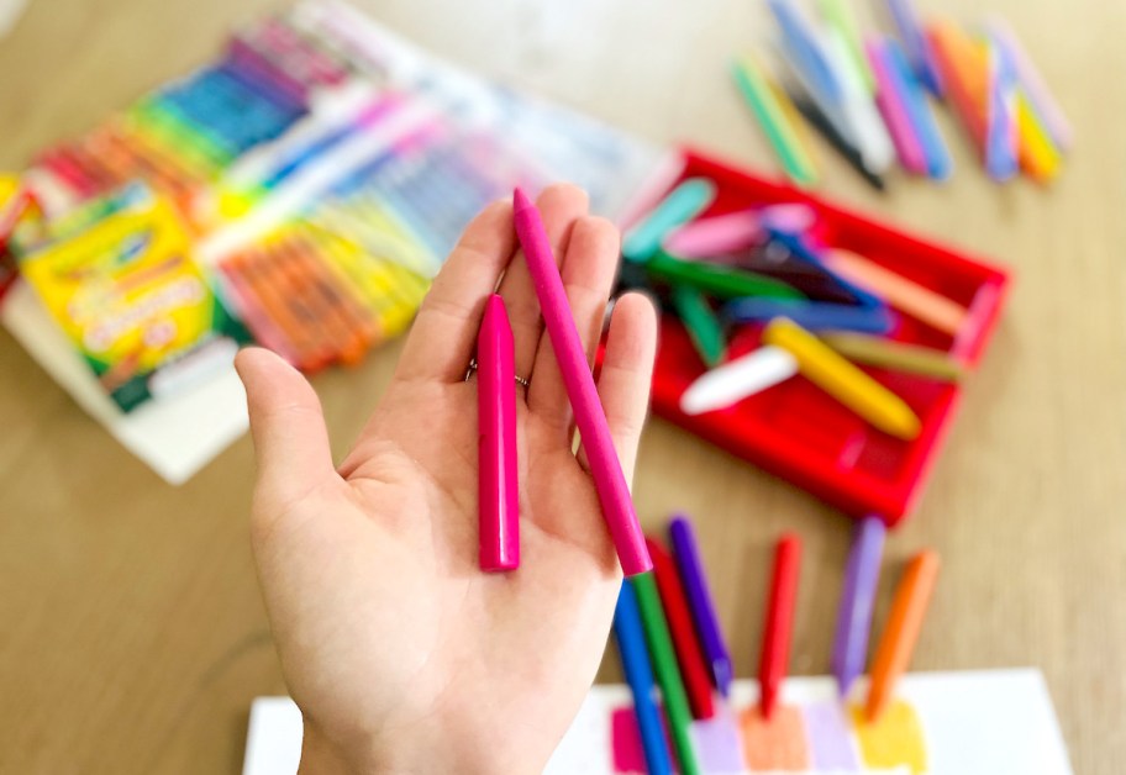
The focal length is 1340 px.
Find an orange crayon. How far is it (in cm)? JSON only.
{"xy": [901, 631], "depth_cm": 56.3}
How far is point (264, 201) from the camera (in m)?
0.717
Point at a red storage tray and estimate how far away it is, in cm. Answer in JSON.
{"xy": [811, 414], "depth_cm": 63.9}
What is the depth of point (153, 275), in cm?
63.8
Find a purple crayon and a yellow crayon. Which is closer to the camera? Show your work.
Purple crayon: at (700, 602), depth ≈ 56.4 cm
Yellow crayon: at (843, 379), depth ≈ 63.2 cm
Depths: 56.4 < 63.2
Closer: purple crayon
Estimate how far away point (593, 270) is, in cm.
56.6
